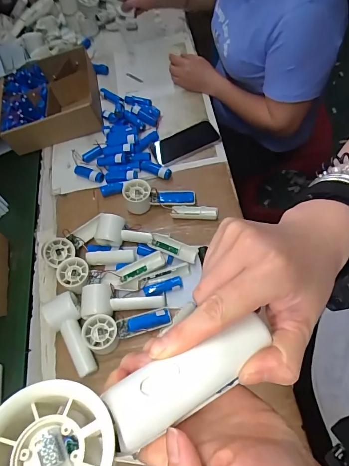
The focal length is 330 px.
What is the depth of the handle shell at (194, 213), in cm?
69.0
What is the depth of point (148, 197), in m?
0.674
